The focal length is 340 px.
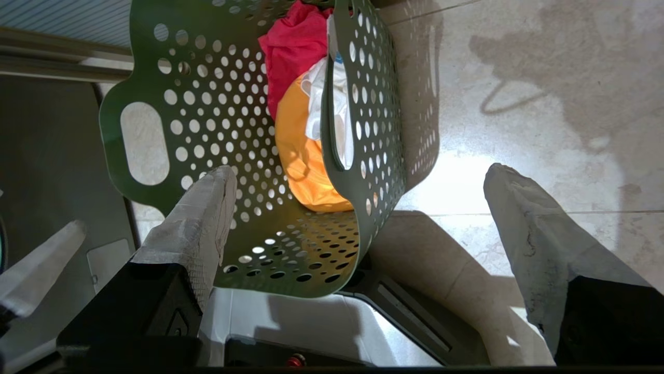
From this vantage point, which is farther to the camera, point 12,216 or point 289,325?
point 12,216

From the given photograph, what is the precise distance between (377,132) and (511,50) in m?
0.274

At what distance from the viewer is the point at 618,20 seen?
1.436ft

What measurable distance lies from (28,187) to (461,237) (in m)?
0.972

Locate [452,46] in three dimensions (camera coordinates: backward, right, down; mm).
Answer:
(-530, 187, -225)

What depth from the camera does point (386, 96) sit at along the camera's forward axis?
17.16 inches

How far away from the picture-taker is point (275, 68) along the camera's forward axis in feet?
1.870

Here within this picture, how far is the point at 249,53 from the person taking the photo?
554 mm

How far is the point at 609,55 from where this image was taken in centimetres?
44.8

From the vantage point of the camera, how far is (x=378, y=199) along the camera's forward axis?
394 mm

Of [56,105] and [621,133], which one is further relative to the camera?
[56,105]

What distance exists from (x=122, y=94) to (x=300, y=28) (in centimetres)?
27.7

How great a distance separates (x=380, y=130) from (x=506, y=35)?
0.270m

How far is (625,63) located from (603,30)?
53mm

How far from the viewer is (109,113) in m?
0.373

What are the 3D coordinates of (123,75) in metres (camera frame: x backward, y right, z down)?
(-0.548, -0.350, -0.185)

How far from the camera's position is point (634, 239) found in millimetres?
479

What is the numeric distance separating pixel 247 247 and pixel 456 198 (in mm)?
359

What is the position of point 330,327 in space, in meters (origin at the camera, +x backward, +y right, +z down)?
(-0.436, -0.006, 0.182)

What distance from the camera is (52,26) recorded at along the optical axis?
0.465m
